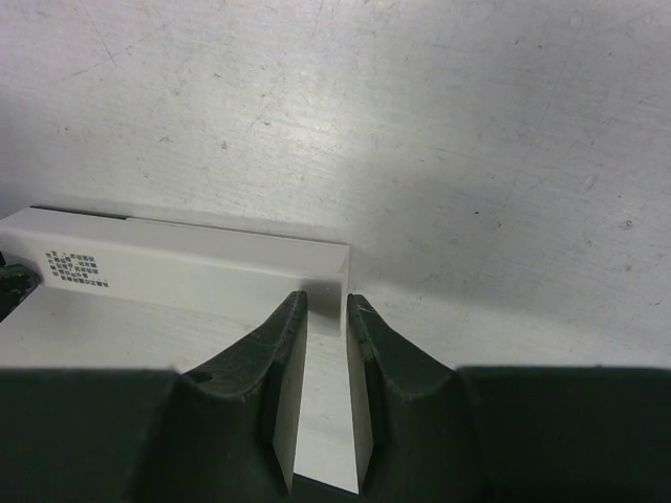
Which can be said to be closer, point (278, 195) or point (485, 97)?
point (485, 97)

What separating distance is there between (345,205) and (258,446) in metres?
0.112

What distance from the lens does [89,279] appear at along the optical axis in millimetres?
174

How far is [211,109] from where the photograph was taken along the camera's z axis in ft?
0.499

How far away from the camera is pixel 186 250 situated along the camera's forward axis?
0.159 m

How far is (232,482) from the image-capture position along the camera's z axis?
5.2 centimetres

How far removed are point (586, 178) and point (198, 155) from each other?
140 millimetres

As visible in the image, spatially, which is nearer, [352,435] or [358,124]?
[358,124]

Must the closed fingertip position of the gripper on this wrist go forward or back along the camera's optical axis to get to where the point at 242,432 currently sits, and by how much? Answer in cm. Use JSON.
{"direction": "back", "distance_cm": 9.8}

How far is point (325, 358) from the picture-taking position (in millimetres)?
201

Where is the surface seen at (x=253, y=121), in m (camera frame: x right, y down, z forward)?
(-0.029, -0.047, 0.151)

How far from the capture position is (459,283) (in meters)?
0.165

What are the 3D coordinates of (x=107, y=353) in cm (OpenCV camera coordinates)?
(-12.9, 5.9, 23.5)

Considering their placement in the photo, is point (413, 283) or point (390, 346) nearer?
point (390, 346)

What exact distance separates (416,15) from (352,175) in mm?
55

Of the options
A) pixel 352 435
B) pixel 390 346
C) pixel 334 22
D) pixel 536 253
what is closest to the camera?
pixel 390 346

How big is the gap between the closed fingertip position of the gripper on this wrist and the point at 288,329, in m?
0.046

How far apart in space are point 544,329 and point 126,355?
21.5 cm

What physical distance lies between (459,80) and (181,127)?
102mm

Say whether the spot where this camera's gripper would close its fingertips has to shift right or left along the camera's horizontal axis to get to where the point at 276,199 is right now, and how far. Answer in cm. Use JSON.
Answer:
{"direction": "left", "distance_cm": 2.0}

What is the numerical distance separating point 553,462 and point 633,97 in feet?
0.438

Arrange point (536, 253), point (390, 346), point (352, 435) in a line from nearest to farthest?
point (390, 346)
point (536, 253)
point (352, 435)

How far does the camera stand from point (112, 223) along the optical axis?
0.176 meters

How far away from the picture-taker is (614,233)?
0.142 metres

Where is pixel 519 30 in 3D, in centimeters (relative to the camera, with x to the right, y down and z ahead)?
(5.5, -6.5, 12.1)

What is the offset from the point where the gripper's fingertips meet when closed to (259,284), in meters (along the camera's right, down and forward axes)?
(-0.024, -0.006, 0.004)

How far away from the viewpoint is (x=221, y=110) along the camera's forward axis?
0.151 m
